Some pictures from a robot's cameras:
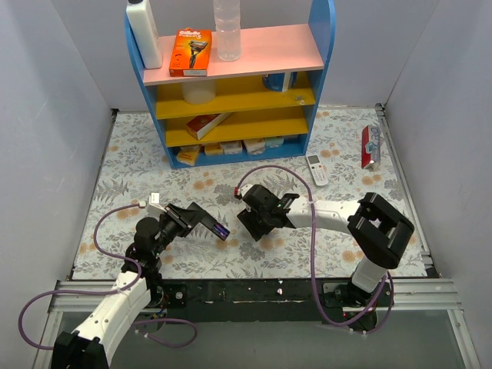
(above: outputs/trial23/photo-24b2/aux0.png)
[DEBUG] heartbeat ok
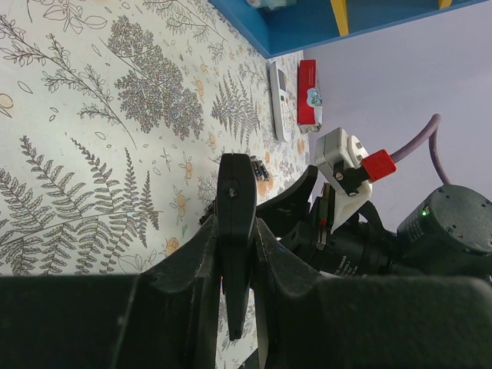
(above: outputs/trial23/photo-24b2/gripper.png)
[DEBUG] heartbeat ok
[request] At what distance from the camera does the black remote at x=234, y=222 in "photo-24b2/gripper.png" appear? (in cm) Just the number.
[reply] 9.9
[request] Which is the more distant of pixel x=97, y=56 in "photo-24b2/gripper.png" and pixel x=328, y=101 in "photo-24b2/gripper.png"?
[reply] pixel x=328, y=101 in "photo-24b2/gripper.png"
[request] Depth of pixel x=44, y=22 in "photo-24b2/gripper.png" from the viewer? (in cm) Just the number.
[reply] 17.4
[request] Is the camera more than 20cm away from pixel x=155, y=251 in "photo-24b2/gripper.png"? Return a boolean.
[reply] true
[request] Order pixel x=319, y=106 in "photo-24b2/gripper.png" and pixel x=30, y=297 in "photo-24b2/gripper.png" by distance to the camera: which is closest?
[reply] pixel x=30, y=297 in "photo-24b2/gripper.png"
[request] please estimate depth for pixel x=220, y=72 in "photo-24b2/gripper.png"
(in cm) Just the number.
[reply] 37.4
